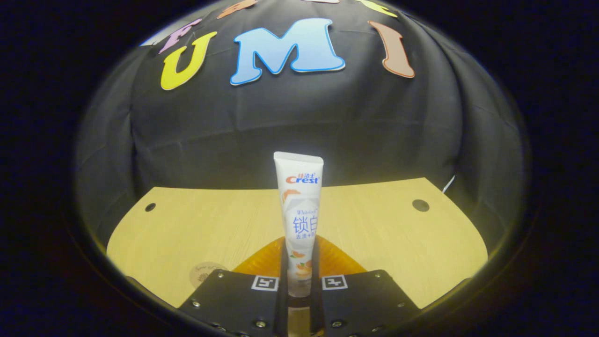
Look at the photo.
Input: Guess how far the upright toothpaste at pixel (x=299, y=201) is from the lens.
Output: 9.8 cm.
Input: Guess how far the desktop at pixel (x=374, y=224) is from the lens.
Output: 28.5 cm.
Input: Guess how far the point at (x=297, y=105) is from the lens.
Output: 39.4 cm.
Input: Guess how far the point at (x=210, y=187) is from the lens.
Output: 53.4 cm.
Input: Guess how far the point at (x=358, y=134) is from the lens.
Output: 42.3 cm.
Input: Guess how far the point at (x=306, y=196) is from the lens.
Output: 9.8 cm.
